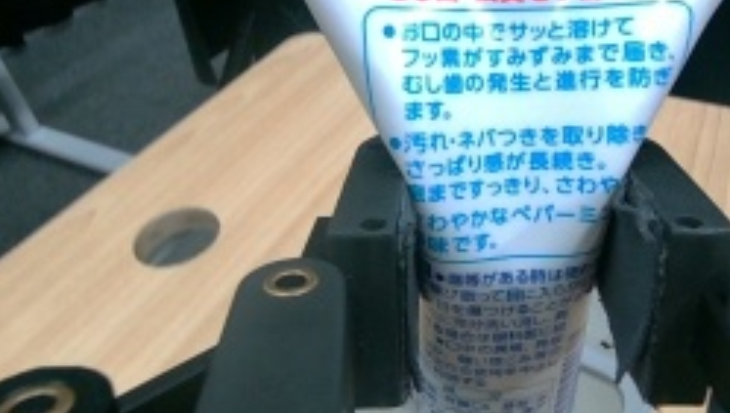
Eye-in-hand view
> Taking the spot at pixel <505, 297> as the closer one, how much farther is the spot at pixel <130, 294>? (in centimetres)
27.3
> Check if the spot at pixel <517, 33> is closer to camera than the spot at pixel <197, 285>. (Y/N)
Y.
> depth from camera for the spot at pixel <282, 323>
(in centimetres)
6.8
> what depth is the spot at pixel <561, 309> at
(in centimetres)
9.7
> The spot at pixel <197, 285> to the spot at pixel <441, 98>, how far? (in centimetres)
30.2
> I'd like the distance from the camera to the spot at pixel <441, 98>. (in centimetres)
8.6
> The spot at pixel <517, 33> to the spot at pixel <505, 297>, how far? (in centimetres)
3.9
